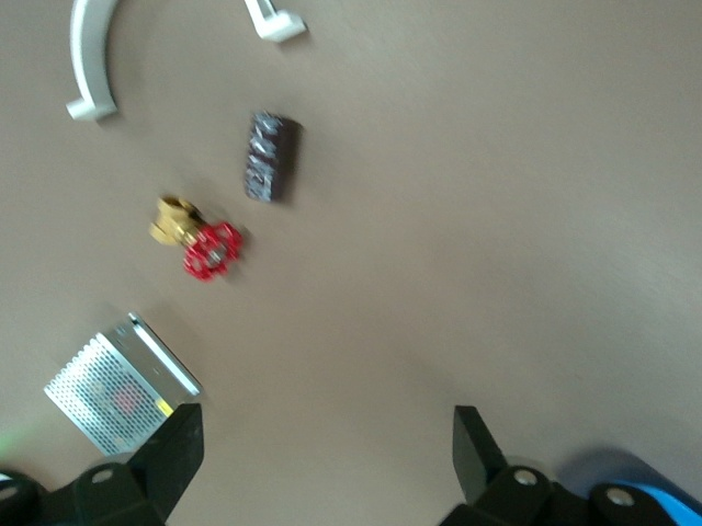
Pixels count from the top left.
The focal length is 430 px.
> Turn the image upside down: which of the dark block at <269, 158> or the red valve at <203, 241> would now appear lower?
the dark block
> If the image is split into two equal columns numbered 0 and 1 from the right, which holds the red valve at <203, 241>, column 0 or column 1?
column 1
